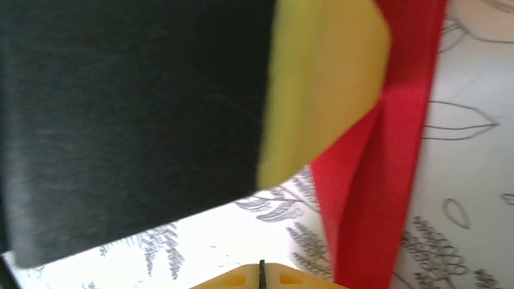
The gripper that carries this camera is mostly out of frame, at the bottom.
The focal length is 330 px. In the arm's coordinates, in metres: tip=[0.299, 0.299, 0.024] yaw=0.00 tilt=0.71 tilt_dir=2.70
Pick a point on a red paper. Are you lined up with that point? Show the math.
Red paper: pixel (364, 175)
Spot straight below the gripper: (286, 261)
Offset right in the picture ≈ 0.024 m
Offset up in the picture ≈ 0.031 m
Picture right, in the arm's axes = (cos(yaw), sin(yaw)) = (cos(0.00), sin(0.00)) = (1.000, 0.000)
Picture up, in the arm's axes = (-sin(yaw), cos(yaw)) = (0.000, 1.000)
Move = offset right × picture right + offset up × picture up = 0.024 × (1.000, 0.000) + 0.031 × (0.000, 1.000) = (0.024, 0.031) m
Target = tip + move = (0.299, 0.299) + (0.024, 0.031) = (0.323, 0.330) m
Distance to move = √(0.024² + 0.031²) = 0.039 m
Lined up (within 0.02 m)? 0.039 ≥ 0.02, so no
